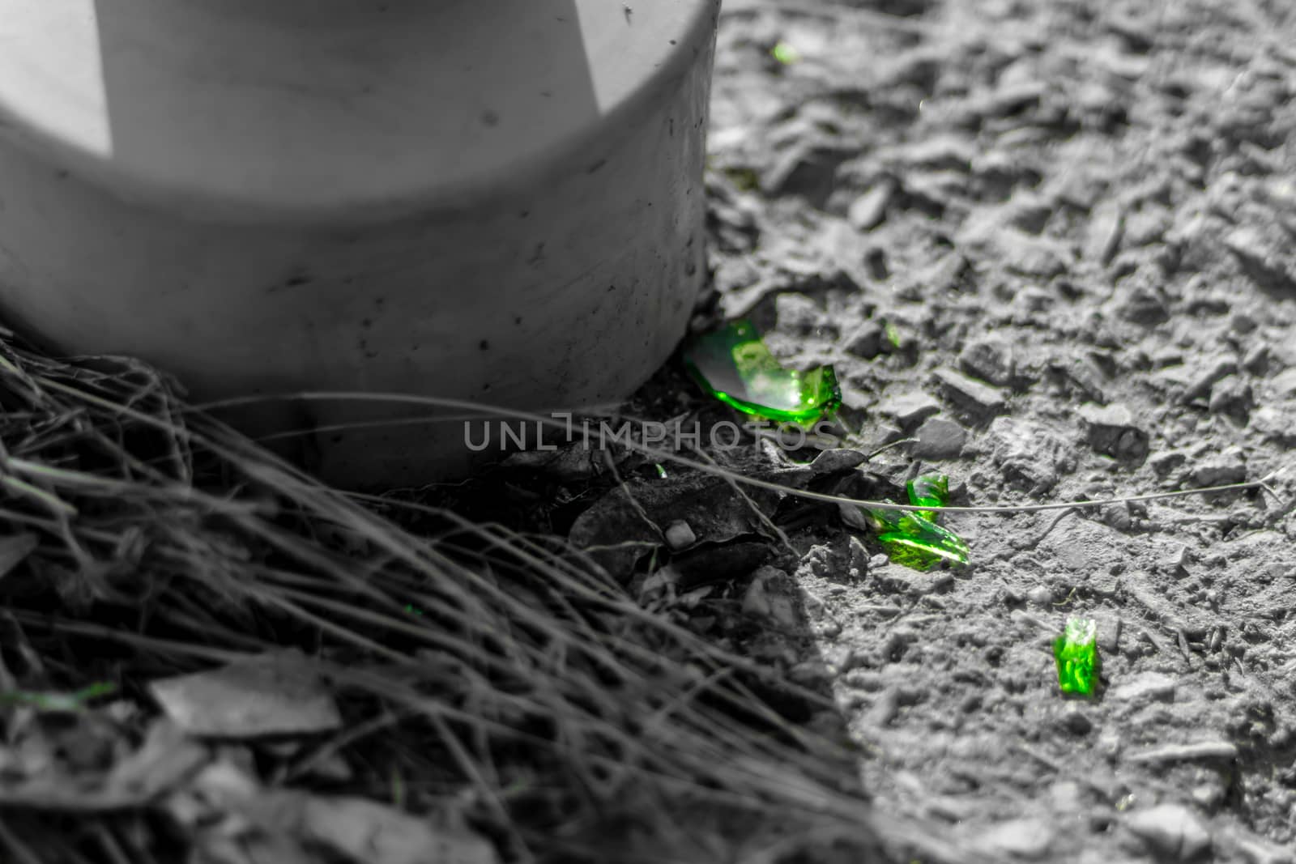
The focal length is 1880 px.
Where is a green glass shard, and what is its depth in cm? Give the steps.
Position in the image: (760, 377)
Endpoints: (688, 346), (836, 410)
Span in the image = √((836 - 688)² + (410 - 346)²) = 161 px
Real span ≈ 3.7 cm
Distance from the camera = focal length · real span / span in the image = 1880 · 3.7 / 161 = 43.2 cm
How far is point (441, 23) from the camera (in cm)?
36.5
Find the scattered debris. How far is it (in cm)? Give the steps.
Position in the image: (250, 699)
Endpoints: (153, 697), (332, 699)
Span in the image = √((332 - 153)² + (699 - 697)²) = 179 px
Real span ≈ 3.3 cm
Distance from the camera = focal length · real span / span in the image = 1880 · 3.3 / 179 = 34.7 cm
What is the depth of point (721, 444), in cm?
41.6
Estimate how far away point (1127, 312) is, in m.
0.45
